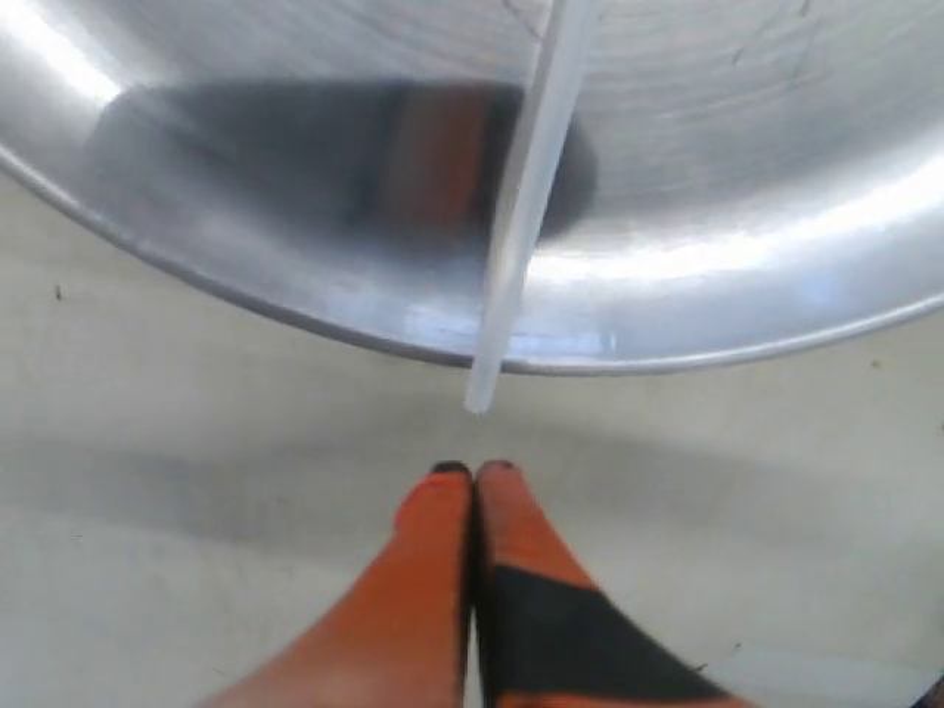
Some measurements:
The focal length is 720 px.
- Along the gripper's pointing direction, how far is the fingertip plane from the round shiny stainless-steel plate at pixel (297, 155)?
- 0.9 in.
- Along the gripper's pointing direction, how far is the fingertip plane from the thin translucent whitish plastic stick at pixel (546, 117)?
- 0.8 in.
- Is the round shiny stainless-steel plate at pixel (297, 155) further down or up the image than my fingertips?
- Up.
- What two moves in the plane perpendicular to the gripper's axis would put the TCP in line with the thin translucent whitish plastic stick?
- 0.4 in right; 2.4 in up.
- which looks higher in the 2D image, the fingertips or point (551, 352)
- Point (551, 352).
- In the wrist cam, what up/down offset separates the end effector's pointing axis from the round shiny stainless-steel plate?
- 2.2 in up.
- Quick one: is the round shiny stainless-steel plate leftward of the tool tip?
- Yes.
